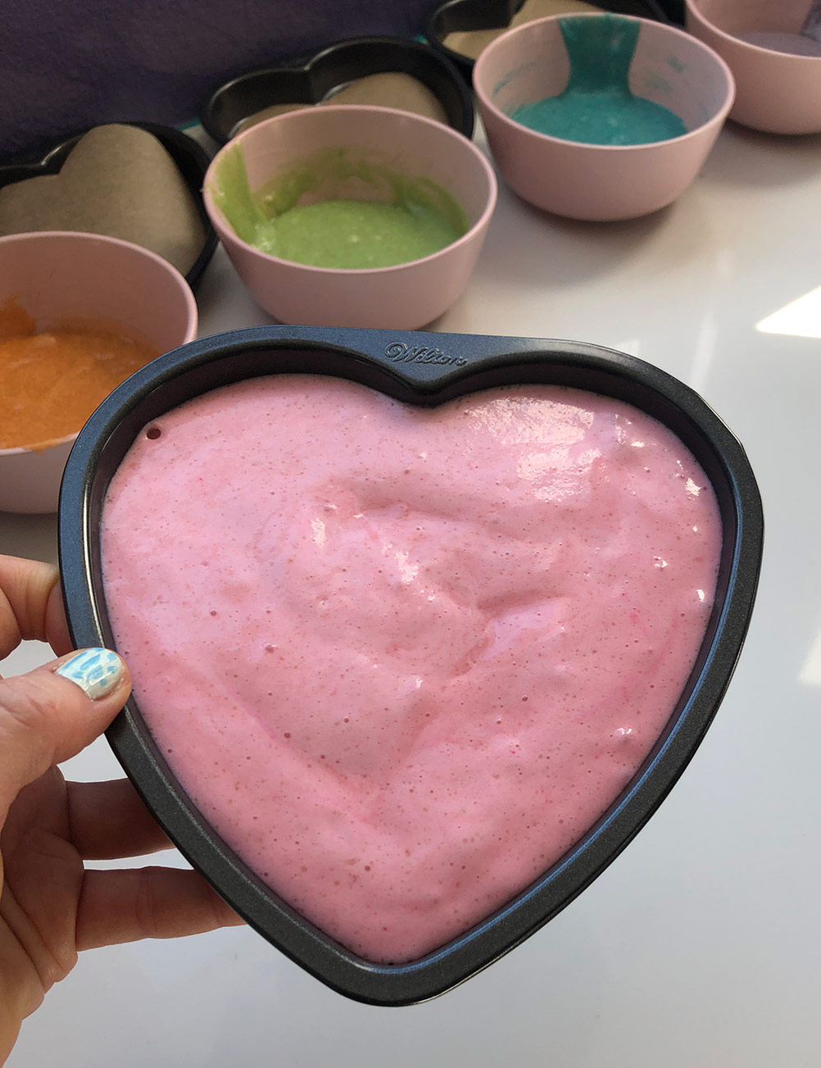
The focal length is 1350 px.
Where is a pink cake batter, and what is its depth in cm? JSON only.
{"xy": [405, 633], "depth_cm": 35.4}
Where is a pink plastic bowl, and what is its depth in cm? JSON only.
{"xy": [375, 284], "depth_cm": 46.6}
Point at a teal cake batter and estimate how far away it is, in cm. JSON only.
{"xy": [600, 90], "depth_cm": 60.5}
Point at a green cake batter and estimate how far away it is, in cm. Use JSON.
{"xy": [338, 218], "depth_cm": 54.7}
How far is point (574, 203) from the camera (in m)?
0.543
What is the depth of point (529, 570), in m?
0.362
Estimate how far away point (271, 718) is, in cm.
34.2
